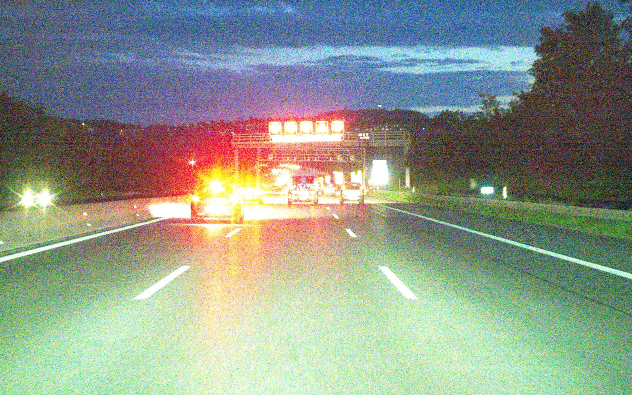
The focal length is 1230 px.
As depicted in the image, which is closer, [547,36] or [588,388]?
[588,388]

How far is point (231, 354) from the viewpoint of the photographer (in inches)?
422

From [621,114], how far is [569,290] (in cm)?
3745

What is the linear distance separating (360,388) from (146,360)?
7.17ft

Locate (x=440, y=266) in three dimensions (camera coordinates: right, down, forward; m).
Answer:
(2.24, 1.23, 22.08)

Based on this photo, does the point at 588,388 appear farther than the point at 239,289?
No

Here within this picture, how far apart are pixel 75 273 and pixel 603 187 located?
142 feet

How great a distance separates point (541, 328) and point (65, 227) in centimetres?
2025

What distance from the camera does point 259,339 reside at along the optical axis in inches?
462

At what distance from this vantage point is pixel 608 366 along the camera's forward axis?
33.6ft

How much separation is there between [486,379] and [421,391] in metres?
0.81

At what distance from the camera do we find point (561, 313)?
14.1 metres

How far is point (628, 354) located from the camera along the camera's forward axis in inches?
434

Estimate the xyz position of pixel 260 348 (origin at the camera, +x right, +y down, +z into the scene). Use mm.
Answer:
(-498, 1353, 11037)

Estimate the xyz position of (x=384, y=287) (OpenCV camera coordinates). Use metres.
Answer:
(0.97, 1.28, 17.50)

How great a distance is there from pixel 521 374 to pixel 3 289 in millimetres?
8871

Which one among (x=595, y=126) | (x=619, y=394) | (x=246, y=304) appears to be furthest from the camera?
(x=595, y=126)

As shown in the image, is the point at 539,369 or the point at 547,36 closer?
the point at 539,369

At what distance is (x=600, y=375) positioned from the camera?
9732mm

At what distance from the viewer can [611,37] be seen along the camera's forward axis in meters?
59.2

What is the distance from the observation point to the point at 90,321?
13.0m

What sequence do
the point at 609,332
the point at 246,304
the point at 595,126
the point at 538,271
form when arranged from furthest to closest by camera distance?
the point at 595,126
the point at 538,271
the point at 246,304
the point at 609,332

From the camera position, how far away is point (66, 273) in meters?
19.6
